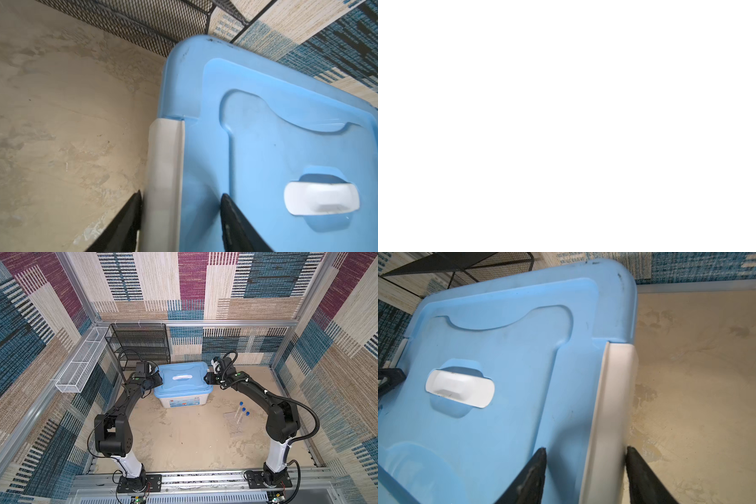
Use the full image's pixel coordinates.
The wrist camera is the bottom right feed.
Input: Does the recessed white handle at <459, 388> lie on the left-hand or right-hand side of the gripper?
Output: left
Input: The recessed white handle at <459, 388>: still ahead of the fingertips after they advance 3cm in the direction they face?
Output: yes
